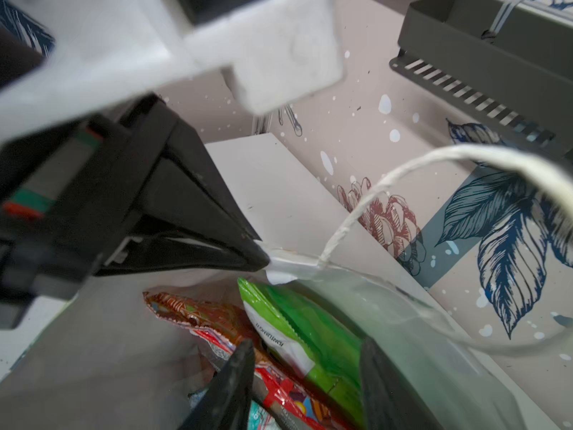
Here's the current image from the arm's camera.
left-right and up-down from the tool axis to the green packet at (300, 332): left: 0.2 in and down: 2.3 in
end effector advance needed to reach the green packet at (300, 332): 2.1 in
